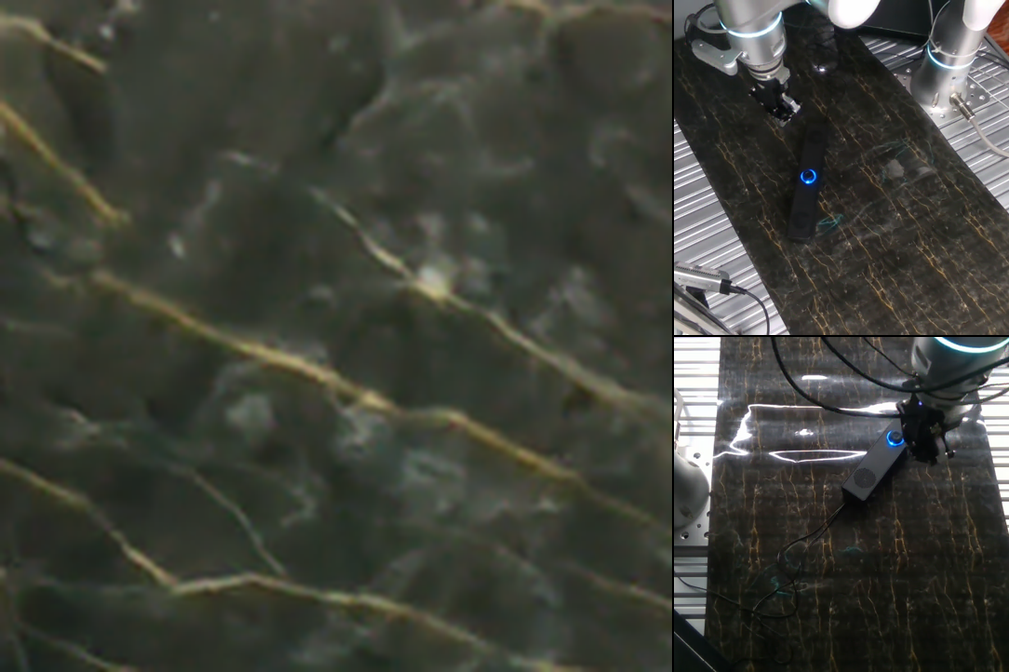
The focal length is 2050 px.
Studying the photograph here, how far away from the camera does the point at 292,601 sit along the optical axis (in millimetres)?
401

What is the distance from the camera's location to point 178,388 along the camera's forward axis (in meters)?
0.397

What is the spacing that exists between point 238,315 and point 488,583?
70mm

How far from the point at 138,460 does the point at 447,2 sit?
106 millimetres

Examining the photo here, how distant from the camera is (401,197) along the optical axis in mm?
405

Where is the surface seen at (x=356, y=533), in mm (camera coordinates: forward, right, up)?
(403, 4, -38)

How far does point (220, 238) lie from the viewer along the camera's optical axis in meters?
0.398

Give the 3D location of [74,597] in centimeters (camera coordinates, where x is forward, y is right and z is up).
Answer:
(39.3, -4.9, -5.0)

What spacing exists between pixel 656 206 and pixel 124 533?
11.9cm

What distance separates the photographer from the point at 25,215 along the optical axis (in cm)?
39.1

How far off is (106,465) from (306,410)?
0.040 meters

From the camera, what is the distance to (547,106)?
0.410 meters

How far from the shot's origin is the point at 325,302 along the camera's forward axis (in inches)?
15.83

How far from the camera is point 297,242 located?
40.1 cm

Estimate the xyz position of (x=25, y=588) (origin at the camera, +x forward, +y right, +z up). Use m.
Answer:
(0.391, -0.059, -0.049)

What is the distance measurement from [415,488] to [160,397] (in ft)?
0.170

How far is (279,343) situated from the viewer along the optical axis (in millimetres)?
401
